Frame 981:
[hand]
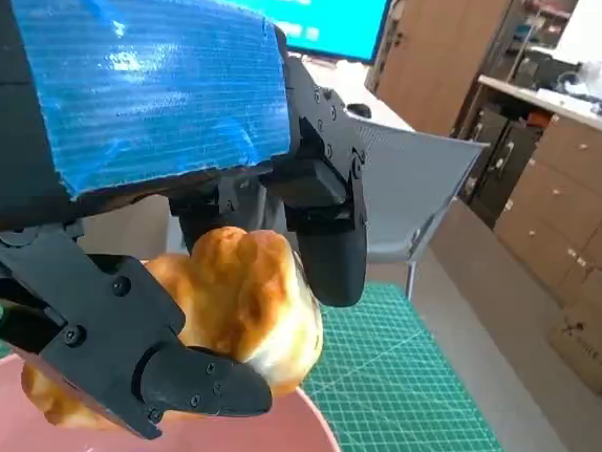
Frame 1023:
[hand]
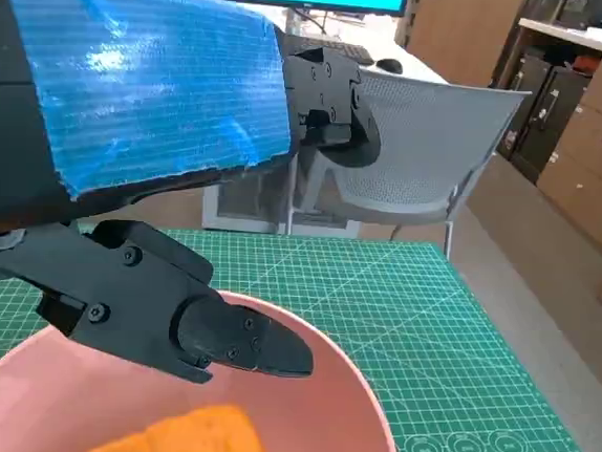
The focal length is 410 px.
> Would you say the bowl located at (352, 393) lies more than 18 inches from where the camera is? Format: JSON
{"answer": false}
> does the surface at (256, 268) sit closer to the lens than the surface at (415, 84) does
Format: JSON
{"answer": true}
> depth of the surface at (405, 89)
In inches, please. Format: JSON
{"answer_in": 34.8}
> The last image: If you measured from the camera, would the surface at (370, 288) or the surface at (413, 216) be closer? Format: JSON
{"answer": "surface at (370, 288)"}
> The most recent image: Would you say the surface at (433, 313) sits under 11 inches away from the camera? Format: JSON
{"answer": false}
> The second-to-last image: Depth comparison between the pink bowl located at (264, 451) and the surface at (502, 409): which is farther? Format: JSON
{"answer": "surface at (502, 409)"}
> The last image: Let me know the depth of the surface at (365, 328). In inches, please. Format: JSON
{"answer_in": 14.8}
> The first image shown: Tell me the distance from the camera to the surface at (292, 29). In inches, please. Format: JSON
{"answer_in": 43.9}
